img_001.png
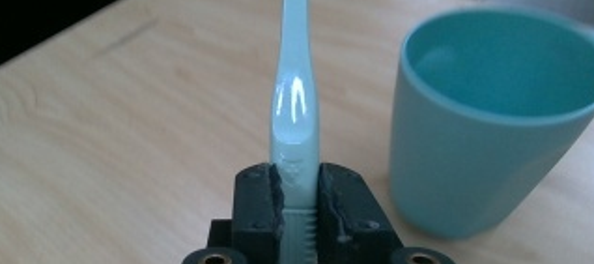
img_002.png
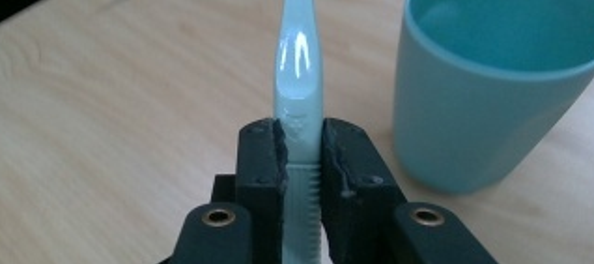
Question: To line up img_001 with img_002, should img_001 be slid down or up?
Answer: up

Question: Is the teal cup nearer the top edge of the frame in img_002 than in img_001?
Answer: yes

